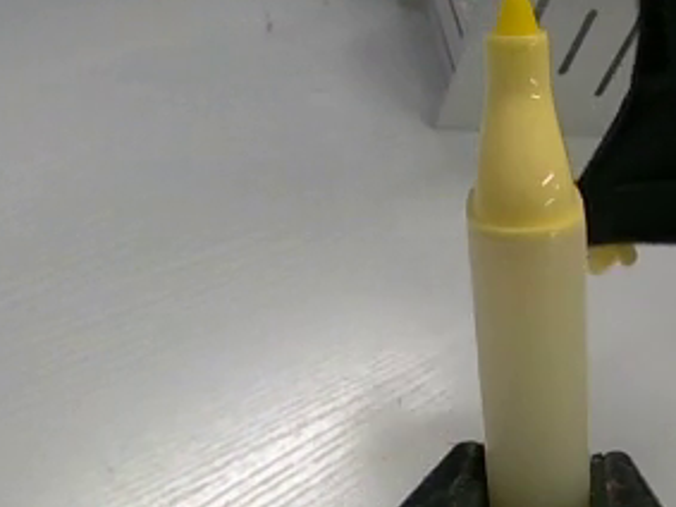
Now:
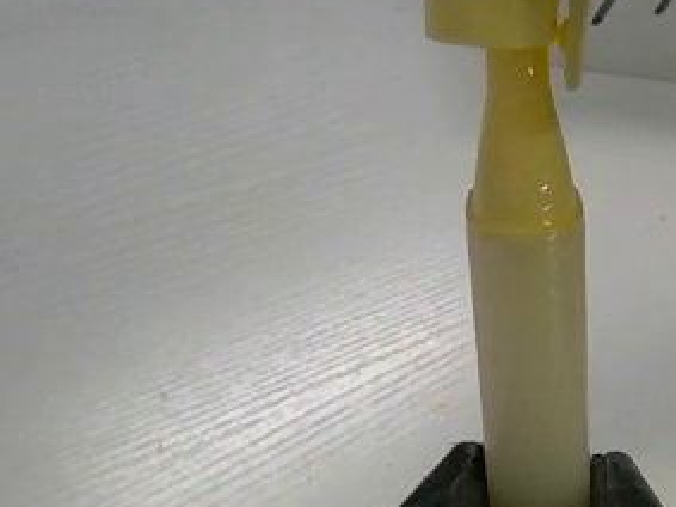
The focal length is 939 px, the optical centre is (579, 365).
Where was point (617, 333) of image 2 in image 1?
hidden
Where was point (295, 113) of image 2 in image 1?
[223, 194]
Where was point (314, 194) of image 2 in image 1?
[246, 268]
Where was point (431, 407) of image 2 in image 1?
[371, 459]
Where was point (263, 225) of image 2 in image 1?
[199, 301]
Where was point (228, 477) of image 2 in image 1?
out of view
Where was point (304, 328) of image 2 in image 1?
[244, 395]
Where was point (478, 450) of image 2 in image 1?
on the gripper
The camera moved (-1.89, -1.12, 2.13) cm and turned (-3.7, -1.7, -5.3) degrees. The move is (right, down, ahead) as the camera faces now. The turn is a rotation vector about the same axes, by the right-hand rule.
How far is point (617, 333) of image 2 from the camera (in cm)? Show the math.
Same point in image 1: hidden, so can't triangulate
Estimated depth ≈ 46.4 cm
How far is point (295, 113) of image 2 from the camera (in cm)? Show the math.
Same point in image 1: (223, 194)
Lens distortion: small
Corrected for the turn = (223, 194) rotated by (3.7, 1.7, 5.3) degrees = (270, 102)
Shift in x = 270 − 295 = -25 px
Pixels from centre = 270 − 579 = -309 px
Depth = (focal length × move right − pixels from centre × move ahead) ÷ shift = (939 × (-1.89) − (-309) × 2.13) ÷ (-25) = (-1774.71 − (-658.17)) ÷ (-25) = -1116.54 ÷ (-25) = 44.7 cm
